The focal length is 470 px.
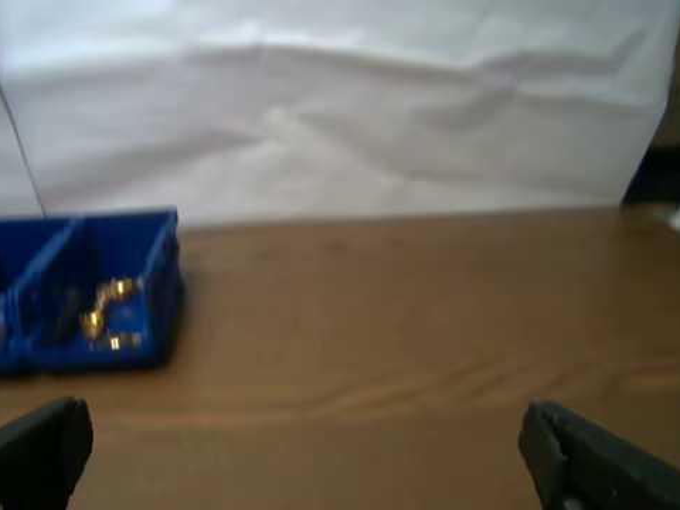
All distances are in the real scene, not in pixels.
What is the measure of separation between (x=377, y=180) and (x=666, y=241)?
14.19 inches

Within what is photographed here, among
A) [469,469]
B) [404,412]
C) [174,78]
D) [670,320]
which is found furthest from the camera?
[174,78]

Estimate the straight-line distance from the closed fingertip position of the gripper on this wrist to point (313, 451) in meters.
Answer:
0.230

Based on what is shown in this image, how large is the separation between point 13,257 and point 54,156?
0.142 meters

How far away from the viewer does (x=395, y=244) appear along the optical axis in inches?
22.46

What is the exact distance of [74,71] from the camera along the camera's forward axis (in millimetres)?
480

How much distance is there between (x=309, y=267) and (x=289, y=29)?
0.837 feet

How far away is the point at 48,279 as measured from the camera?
35.6 cm

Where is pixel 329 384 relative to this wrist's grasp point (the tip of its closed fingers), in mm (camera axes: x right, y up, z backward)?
(-3, -70, -262)

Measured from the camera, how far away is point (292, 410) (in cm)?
33.6

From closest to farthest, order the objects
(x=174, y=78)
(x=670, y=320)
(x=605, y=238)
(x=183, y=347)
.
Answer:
1. (x=183, y=347)
2. (x=670, y=320)
3. (x=174, y=78)
4. (x=605, y=238)

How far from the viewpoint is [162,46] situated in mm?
479

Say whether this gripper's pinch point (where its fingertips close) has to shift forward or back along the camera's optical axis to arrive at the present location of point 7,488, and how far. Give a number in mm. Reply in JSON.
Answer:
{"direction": "back", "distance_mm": 31}

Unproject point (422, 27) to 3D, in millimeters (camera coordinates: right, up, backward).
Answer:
(89, 248, -513)

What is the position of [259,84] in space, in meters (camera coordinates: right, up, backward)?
(-0.089, 0.189, -0.511)

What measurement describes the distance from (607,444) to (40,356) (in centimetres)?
37.4

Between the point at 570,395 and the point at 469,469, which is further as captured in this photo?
the point at 570,395

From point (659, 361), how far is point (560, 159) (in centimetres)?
31.5

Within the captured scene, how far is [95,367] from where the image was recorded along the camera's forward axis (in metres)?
0.361

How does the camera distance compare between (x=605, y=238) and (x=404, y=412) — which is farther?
(x=605, y=238)

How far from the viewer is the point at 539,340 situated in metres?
0.415

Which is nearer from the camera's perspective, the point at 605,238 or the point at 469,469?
the point at 469,469

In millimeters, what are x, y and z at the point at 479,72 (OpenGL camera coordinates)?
(161, 211, -549)

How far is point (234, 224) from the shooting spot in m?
0.594

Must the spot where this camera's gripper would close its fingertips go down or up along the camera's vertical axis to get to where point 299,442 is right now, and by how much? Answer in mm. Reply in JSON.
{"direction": "down", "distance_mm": 96}

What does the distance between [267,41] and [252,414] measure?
37.8cm

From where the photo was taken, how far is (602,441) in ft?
0.262
